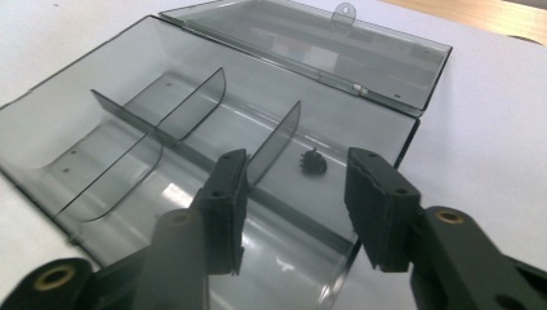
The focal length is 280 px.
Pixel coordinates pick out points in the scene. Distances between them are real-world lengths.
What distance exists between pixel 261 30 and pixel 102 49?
0.129m

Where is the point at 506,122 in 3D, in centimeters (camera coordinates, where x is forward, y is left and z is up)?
(17.8, -14.9, 2.1)

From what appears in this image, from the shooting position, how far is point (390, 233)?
6.9 cm

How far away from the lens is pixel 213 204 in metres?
0.070

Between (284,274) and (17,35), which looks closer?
(284,274)

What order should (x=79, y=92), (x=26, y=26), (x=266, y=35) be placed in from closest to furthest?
(x=79, y=92) < (x=266, y=35) < (x=26, y=26)

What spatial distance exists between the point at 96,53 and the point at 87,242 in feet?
0.361

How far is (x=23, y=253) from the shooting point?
14.5 cm

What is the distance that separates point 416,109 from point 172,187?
0.444ft

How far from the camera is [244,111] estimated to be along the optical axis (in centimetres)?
19.1

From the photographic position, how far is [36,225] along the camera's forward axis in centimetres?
15.3

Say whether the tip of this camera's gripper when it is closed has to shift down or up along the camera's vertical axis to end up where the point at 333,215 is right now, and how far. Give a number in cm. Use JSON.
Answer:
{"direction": "down", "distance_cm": 2.5}

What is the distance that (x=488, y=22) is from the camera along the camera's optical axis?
0.273 meters

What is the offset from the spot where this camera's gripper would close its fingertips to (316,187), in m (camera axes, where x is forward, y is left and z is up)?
(0.044, -0.015, -0.012)

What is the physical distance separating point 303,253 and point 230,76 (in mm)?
124

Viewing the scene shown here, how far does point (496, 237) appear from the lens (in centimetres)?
13.8

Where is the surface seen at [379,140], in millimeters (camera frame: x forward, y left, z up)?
(170, -65, 9)

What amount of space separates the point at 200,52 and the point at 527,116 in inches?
8.57

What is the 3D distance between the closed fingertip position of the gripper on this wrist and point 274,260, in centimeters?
5.1

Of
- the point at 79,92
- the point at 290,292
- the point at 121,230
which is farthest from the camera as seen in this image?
the point at 79,92

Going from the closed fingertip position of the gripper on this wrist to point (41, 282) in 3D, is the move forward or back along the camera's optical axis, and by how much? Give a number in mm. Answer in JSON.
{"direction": "back", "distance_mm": 61}

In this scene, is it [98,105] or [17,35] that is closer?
[98,105]

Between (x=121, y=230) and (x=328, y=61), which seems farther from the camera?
(x=328, y=61)

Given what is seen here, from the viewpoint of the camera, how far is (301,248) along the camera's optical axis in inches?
5.46

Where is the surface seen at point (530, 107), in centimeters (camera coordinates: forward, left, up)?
(18.3, -16.9, 3.1)

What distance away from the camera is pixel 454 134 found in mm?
175

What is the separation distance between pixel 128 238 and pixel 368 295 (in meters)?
0.122
